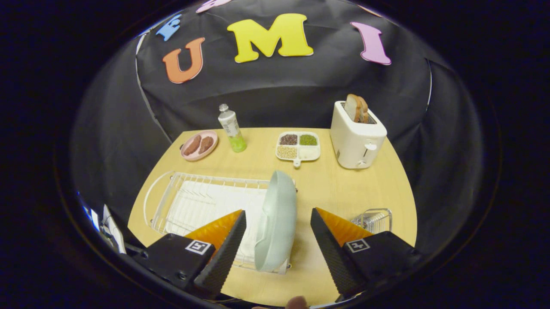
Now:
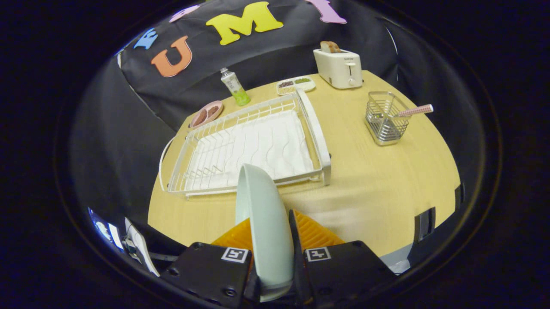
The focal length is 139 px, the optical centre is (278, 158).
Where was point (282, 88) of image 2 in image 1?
[282, 145]
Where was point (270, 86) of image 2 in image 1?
[272, 133]
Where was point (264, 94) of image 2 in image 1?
[263, 145]
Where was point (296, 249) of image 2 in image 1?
on the gripper
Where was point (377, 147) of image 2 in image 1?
hidden
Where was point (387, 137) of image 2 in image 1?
hidden
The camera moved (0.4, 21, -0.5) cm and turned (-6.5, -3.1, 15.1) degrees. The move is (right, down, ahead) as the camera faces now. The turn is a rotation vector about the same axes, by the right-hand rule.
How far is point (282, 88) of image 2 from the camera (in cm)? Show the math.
Match in image 1: (282, 145)
Lens distortion: too large to triangulate
Depth ≈ 51.6 cm
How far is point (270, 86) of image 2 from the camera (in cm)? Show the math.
Match in image 1: (272, 133)
Lens distortion: too large to triangulate
Depth ≈ 59.8 cm
